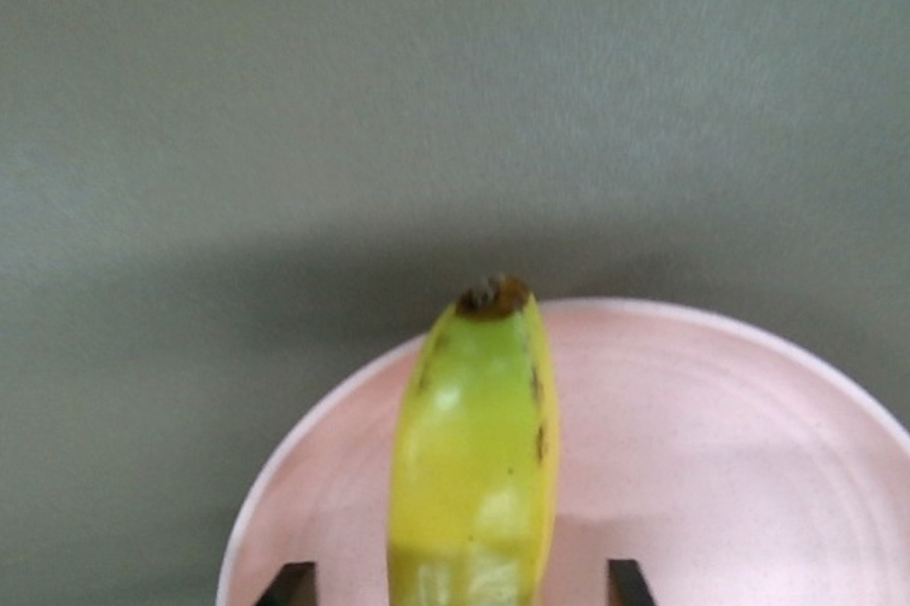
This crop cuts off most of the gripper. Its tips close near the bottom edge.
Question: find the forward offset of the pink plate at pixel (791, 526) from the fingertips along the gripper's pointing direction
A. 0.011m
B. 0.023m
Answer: A

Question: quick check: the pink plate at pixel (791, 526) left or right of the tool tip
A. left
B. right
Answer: B

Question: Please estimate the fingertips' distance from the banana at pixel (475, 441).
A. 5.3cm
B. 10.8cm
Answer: A

